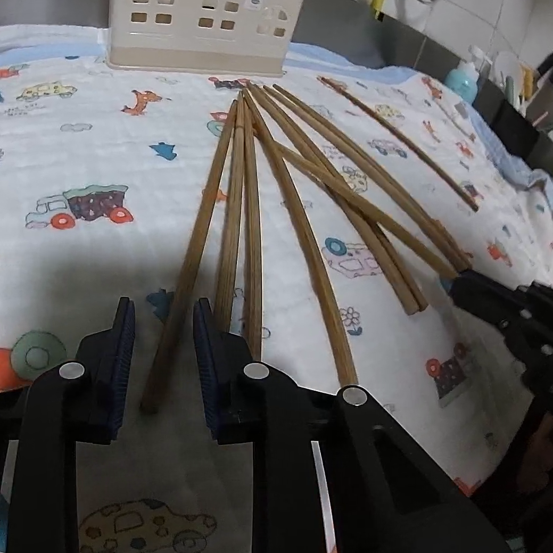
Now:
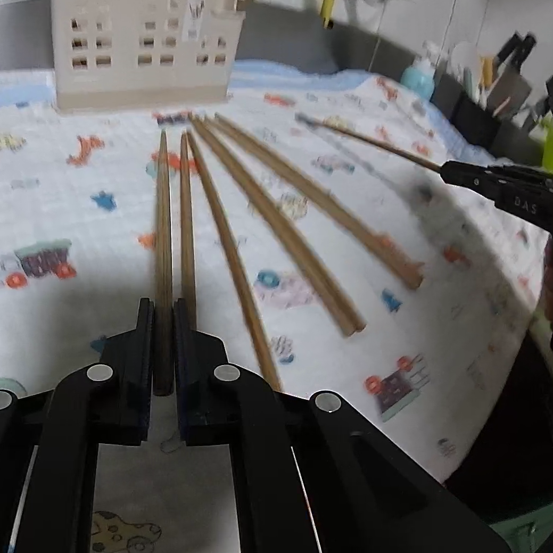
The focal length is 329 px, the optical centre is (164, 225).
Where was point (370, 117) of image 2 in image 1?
[416, 112]
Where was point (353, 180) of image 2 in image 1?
[407, 165]
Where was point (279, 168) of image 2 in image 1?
[338, 143]
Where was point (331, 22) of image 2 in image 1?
[382, 14]
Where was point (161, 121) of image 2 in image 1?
[219, 85]
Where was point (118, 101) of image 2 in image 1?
[174, 62]
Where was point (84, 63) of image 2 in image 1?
[143, 18]
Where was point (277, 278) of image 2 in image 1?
[343, 246]
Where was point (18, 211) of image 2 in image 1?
[68, 152]
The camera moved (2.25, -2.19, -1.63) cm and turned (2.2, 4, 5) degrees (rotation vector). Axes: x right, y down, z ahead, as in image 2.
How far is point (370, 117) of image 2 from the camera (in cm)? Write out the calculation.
Same point in image 1: (416, 112)
Lens distortion: too large to triangulate
Depth ~ 39.8 cm
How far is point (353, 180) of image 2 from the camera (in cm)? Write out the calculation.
Same point in image 1: (407, 165)
Lens distortion: too large to triangulate
Depth ~ 27.3 cm
